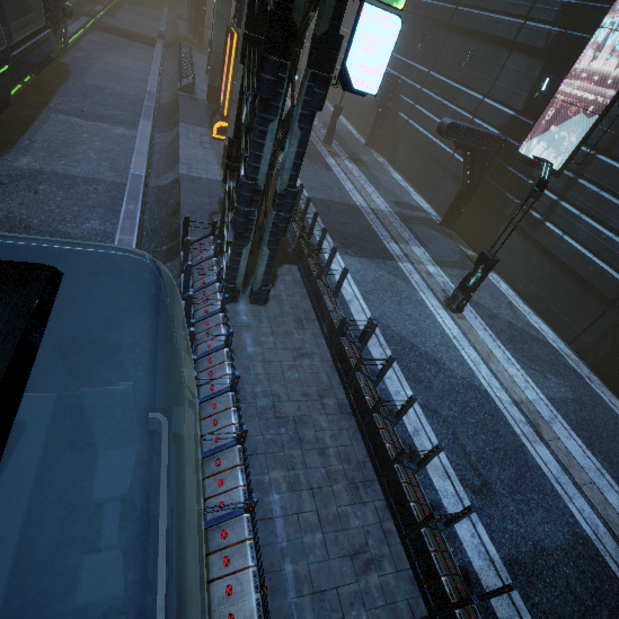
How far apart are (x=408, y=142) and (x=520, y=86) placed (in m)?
8.39

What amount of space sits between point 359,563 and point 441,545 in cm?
160

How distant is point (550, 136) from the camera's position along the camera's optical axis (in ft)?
52.0

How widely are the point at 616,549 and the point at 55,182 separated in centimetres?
2121

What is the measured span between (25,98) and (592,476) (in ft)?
96.9

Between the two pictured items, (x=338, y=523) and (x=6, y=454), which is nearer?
(x=6, y=454)

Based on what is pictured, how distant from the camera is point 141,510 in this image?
4718 mm

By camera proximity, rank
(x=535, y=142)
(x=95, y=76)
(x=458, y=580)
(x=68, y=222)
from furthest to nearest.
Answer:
(x=95, y=76) > (x=535, y=142) > (x=68, y=222) > (x=458, y=580)

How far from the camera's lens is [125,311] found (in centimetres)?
383

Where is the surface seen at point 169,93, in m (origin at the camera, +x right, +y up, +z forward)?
(-10.24, 15.72, 26.82)

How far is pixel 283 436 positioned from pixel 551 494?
6.86 meters

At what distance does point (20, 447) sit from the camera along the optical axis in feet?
11.0

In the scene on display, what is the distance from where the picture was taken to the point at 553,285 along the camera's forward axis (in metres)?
15.5

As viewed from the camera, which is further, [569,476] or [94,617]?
[569,476]

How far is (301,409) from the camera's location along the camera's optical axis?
8.49 metres

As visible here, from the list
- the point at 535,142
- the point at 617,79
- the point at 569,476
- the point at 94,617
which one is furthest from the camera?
the point at 535,142

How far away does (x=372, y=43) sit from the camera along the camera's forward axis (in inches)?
282

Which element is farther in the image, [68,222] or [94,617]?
[68,222]

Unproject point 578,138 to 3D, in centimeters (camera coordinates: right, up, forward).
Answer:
(1080, 684, 1498)

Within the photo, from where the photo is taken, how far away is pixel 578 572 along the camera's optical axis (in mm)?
7507

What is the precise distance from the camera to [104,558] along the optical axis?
8.37 ft

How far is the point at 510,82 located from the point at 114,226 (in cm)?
1933

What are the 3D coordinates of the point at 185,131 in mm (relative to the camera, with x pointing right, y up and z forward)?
(-6763, 9622, 19888)
